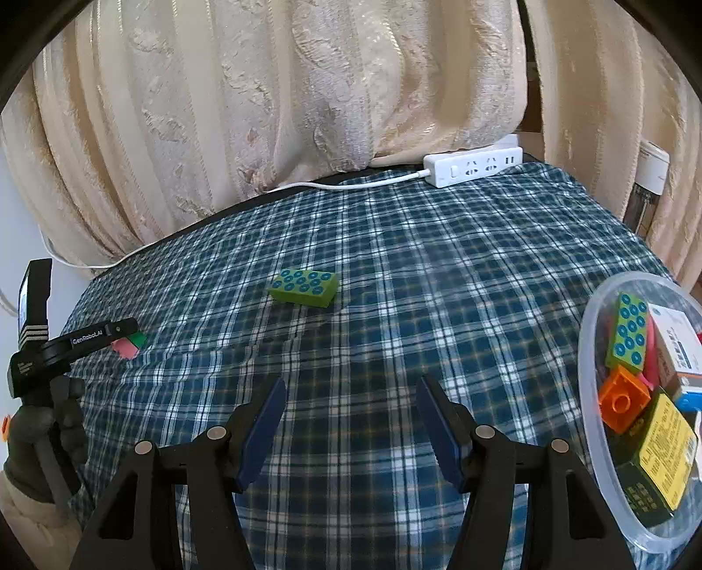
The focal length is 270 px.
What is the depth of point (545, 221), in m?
0.25
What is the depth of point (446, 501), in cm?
11.3
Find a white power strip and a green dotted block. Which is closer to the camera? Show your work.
White power strip: pixel (447, 169), depth ~ 32.4 cm
Green dotted block: pixel (296, 286), depth ~ 23.8 cm
Compare the depths: 23.8 < 32.4
Closer to the camera: green dotted block
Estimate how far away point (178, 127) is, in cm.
32.2
